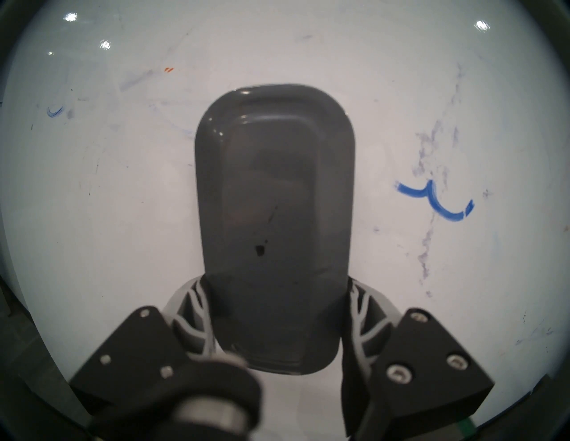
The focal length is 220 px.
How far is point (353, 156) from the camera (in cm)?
7.3
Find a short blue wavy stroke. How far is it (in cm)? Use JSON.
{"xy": [434, 200], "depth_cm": 8.9}
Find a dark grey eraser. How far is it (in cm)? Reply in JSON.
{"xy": [274, 200], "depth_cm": 7.7}
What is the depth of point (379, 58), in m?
0.076
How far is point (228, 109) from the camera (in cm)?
7.3
